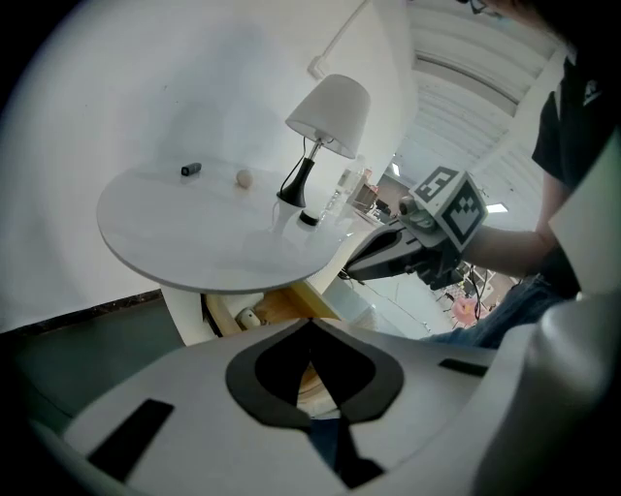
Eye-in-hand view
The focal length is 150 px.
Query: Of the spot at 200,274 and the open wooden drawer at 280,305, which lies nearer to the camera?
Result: the spot at 200,274
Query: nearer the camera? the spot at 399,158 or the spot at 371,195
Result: the spot at 371,195
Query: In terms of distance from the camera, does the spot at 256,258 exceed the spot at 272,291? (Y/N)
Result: N
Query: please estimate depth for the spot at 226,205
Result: 24.8 centimetres
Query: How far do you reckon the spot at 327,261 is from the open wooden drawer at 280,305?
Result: 24.0 centimetres
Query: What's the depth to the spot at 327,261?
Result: 24.9 centimetres
